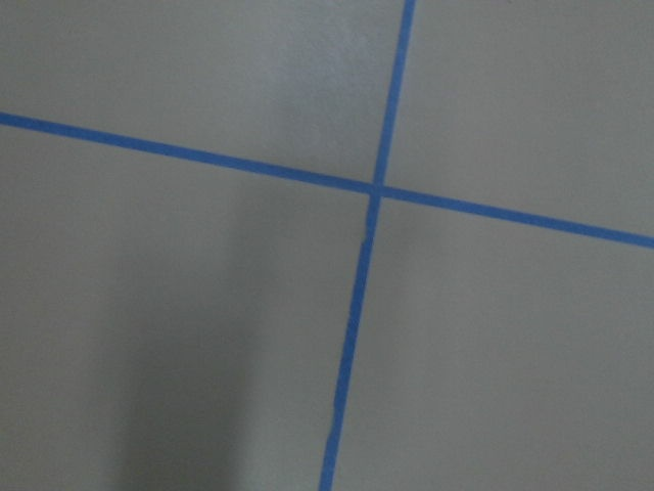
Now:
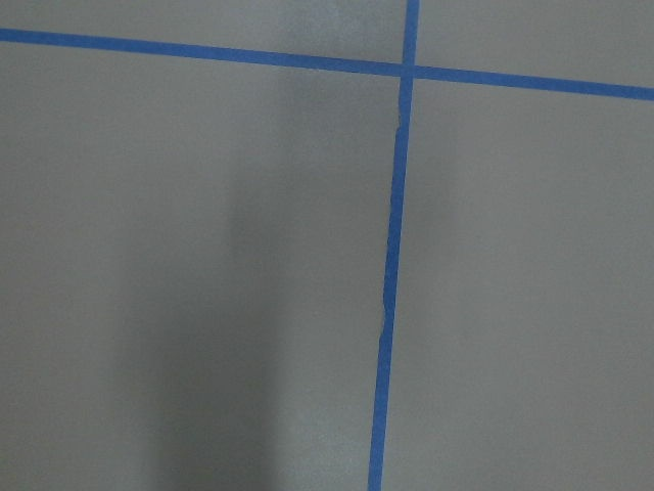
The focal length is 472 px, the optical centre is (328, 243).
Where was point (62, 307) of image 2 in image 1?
[22, 385]
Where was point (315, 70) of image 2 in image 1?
[292, 181]
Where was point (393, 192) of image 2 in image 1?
[354, 300]
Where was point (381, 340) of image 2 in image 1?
[330, 443]
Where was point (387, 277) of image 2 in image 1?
[341, 381]
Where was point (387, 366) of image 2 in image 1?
[333, 470]
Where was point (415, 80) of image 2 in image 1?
[383, 198]
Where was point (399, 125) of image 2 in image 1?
[364, 238]
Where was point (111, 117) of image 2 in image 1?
[96, 205]
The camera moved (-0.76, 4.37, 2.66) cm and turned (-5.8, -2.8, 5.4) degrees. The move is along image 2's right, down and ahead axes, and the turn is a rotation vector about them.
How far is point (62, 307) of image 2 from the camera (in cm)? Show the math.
Same point in image 1: (22, 385)
Lens distortion: small
Corrected for the turn = (22, 385) rotated by (5.8, 2.8, -5.4) degrees = (73, 356)
Disparity in y = 356 − 307 = 49 px
Pixels from centre = 356 − 243 = 113 px
Depth = (focal length × move down − pixels from centre × move ahead) / disparity = (472 × 4.37 − 113 × 2.66) / 49 = (2062.64 − 300.58) / 49 = 1762.06 / 49 = 36.0 cm
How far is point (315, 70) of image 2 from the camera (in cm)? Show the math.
Same point in image 1: (292, 181)
Lens distortion: small
Corrected for the turn = (292, 181) rotated by (5.8, 2.8, -5.4) degrees = (307, 135)
Disparity in y = 135 − 70 = 65 px
Pixels from centre = 135 − 243 = -108 px
Depth = (focal length × move down − pixels from centre × move ahead) / disparity = (472 × 4.37 − (-108) × 2.66) / 65 = (2062.64 − (-287.28)) / 65 = 2349.92 / 65 = 36.2 cm
